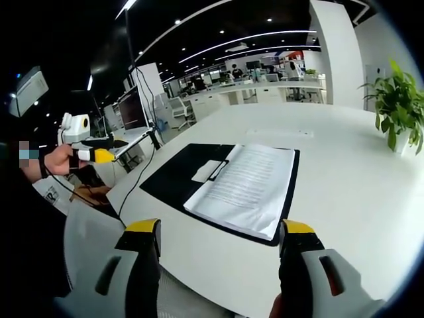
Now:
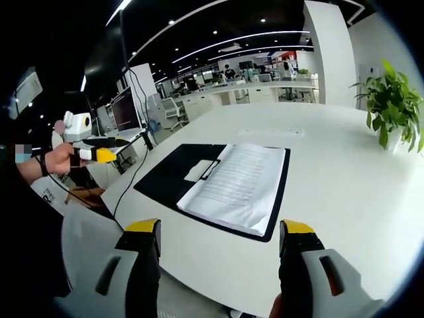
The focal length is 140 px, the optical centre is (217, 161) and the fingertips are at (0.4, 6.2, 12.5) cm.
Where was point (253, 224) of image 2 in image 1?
[262, 228]
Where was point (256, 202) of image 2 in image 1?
[265, 205]
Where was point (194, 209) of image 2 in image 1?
[201, 210]
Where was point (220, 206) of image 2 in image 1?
[229, 208]
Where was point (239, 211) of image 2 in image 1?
[248, 213]
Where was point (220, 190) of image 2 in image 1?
[229, 192]
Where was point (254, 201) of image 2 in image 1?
[263, 204]
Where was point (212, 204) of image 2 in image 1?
[220, 206]
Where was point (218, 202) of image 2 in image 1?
[226, 204]
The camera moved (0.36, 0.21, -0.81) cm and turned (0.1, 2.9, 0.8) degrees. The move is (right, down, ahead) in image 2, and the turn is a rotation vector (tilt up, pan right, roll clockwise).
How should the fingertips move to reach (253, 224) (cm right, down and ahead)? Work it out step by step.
In image 1: (262, 228)
Lens distortion: too large to triangulate
Depth ≈ 23.5 cm
Right of the camera ≈ 6.7 cm
Down from the camera ≈ 11.5 cm
From the fingertips = (right, down, depth) − fingertips = (6.7, 11.5, 23.5) − (0.4, 6.2, 12.5) = (6.3, 5.3, 11.0) cm
Between the fingers? no
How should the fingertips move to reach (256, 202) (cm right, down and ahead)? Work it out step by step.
In image 1: (265, 205)
Lens distortion: small
With the camera's turn undone = (265, 205) rotated by (-0.1, -2.9, -0.8) degrees = (258, 204)
Parallax in x = 258 − 256 = 2 px, too small to triangulate
Depth ≈ 27.3 cm
Right of the camera ≈ 8.1 cm
Down from the camera ≈ 8.4 cm
From the fingertips = (right, down, depth) − fingertips = (8.1, 8.4, 27.3) − (0.4, 6.2, 12.5) = (7.7, 2.2, 14.8) cm
Between the fingers? no
